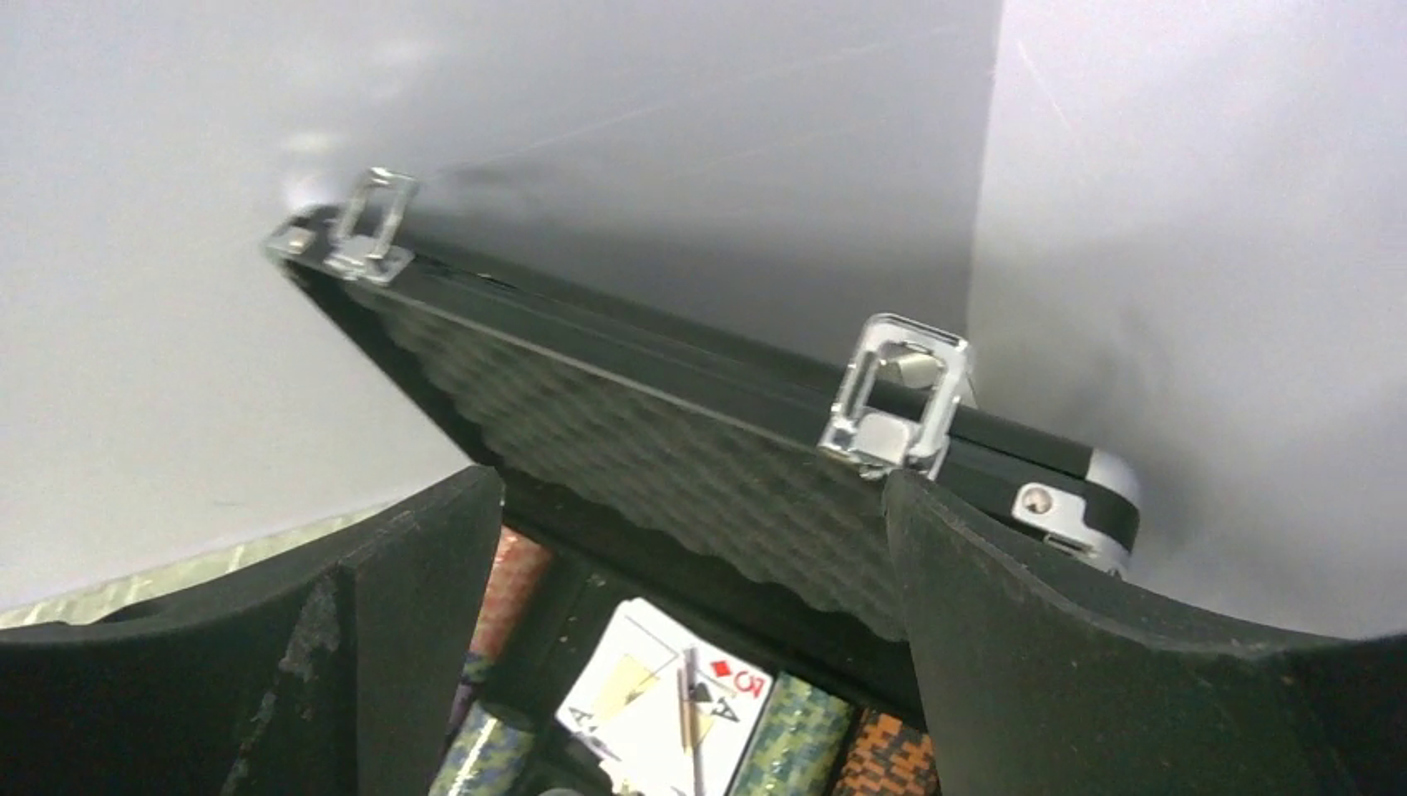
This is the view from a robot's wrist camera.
How much is the width of the chrome latch at 911,355? Reply in plain English. I'd say 2.7 cm.
Guess the length of the chrome latch at 911,355. Reply in plain English. 3.9 cm.
